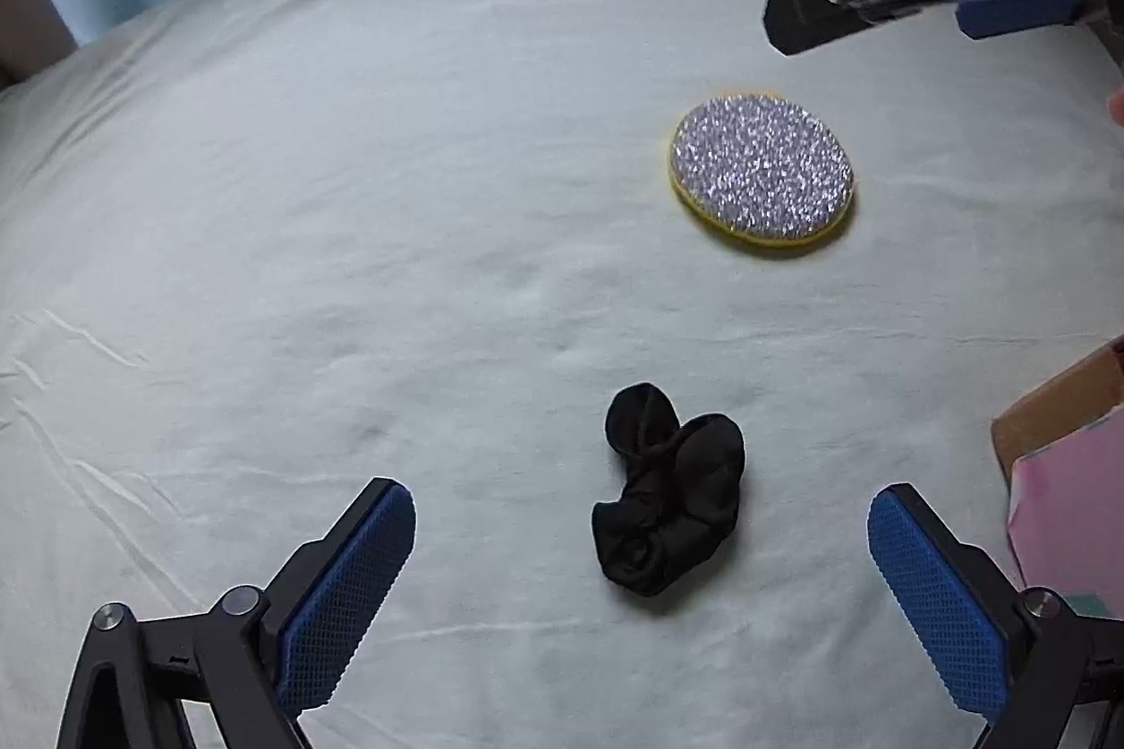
### Would a gripper entering from the right border of the photo reach the box at (1093, 386) sooner than one entering from the left border?
yes

### Trimming one side off the image so that the part of the box at (1093, 386) is cut out, which side goes, the left or right?
right

